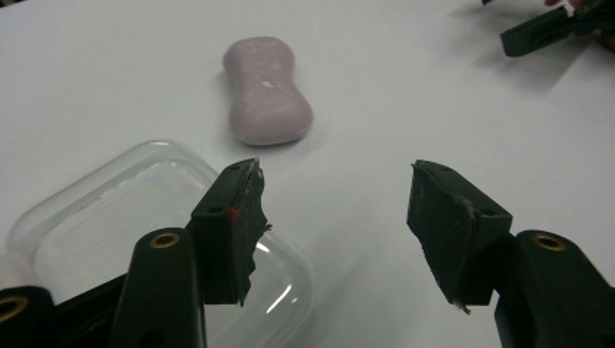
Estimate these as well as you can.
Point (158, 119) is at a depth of 8.7 inches.
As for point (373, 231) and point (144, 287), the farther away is point (373, 231).
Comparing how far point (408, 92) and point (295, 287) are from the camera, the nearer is point (295, 287).
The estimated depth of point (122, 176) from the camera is 7.5 inches.
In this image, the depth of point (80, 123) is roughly 8.5 inches.
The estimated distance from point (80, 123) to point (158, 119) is 2.1 inches.
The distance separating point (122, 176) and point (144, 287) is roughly 6.2 inches.
